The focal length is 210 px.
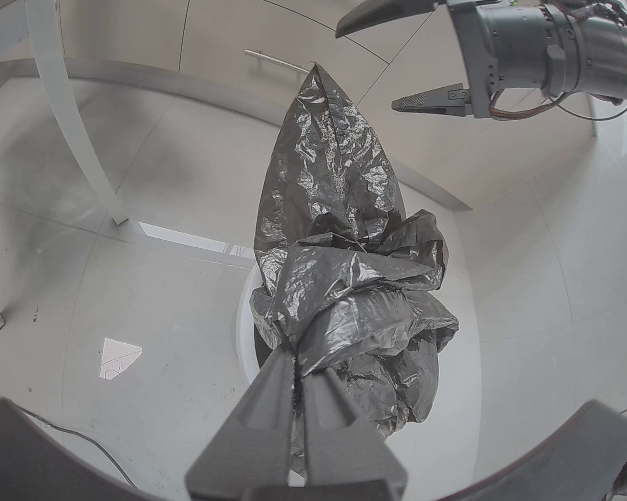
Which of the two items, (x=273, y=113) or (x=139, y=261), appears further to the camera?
(x=273, y=113)

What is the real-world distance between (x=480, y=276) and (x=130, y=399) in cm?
118.3

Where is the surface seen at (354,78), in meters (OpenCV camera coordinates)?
(0.107, -0.411, 0.418)

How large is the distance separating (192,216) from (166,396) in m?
0.337

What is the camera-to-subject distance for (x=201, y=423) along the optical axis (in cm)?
27.4

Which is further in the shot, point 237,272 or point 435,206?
point 435,206

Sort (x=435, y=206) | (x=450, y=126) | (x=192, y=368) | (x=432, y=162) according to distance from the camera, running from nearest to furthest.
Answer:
1. (x=192, y=368)
2. (x=450, y=126)
3. (x=432, y=162)
4. (x=435, y=206)

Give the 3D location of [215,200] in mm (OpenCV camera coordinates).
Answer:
(-210, -106, 424)

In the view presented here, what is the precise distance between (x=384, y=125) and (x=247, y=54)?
1.357ft

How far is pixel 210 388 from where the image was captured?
0.304m

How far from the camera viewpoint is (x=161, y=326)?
29.8 centimetres

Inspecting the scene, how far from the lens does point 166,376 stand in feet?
0.902

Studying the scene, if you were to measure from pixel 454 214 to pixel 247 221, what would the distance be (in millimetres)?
1042

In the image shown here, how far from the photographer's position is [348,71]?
0.400m

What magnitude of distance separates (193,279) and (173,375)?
171mm

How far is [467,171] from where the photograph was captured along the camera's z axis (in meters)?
0.692

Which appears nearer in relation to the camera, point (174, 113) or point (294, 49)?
point (294, 49)

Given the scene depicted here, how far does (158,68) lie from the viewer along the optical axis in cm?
36.1

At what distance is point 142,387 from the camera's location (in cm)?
24.8

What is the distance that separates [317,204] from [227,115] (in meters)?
0.595

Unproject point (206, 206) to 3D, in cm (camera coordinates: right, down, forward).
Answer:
(-22.6, -9.2, 40.9)

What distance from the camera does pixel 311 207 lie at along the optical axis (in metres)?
0.121

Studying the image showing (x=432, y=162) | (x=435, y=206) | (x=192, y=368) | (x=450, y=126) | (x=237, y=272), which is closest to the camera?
(x=192, y=368)
